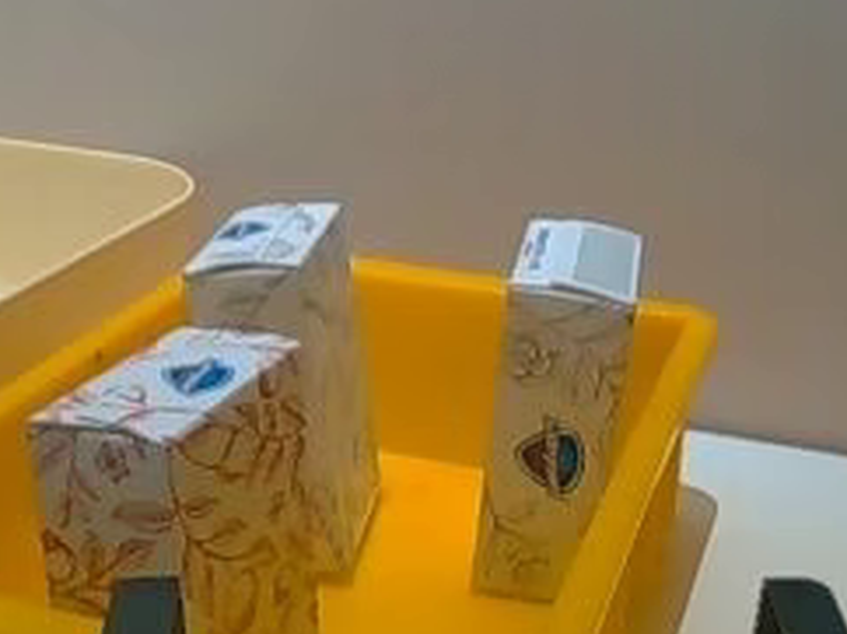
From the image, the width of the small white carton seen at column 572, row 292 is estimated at 3.3cm.
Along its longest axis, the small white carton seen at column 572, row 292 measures 11.1cm.
